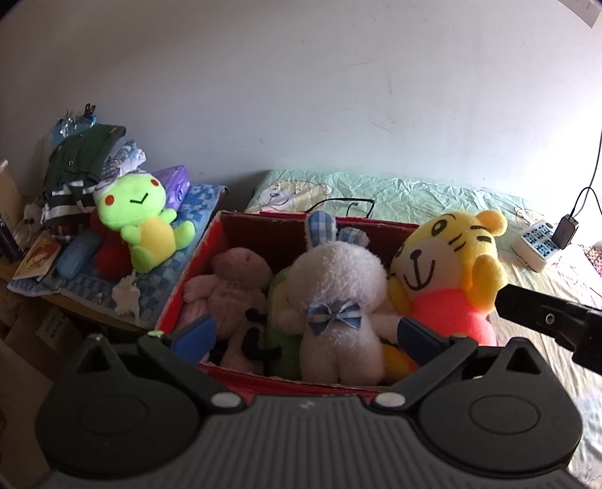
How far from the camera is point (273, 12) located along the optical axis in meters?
0.437

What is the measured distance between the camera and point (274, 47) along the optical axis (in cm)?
49.6

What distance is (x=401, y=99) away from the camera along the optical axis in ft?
1.785

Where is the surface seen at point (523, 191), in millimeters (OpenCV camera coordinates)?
(614, -171, 623)

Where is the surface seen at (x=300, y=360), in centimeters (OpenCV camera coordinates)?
(-0.8, 9.0, 21.8)

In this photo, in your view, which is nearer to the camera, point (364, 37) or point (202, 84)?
point (364, 37)

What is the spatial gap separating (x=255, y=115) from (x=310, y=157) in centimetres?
17.4

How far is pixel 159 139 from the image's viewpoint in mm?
675

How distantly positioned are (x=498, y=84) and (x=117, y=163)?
2.989ft

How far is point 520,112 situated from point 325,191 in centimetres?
54.8

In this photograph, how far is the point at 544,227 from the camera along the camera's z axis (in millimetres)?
477

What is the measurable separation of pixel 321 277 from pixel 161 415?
160 millimetres

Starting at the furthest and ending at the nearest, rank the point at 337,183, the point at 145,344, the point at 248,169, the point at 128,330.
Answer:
the point at 248,169, the point at 337,183, the point at 128,330, the point at 145,344

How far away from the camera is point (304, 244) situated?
1.109ft

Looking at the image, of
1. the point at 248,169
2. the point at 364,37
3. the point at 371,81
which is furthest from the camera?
the point at 248,169

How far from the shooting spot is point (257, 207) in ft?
1.873

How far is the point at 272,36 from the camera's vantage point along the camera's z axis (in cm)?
47.8

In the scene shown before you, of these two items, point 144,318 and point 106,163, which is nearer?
point 144,318

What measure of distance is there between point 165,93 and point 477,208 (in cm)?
84.0

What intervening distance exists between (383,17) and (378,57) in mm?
99

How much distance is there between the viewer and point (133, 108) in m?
0.607

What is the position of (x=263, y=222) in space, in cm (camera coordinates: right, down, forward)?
(-5.5, -3.3, 32.5)

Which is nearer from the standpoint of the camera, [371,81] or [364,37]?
[364,37]
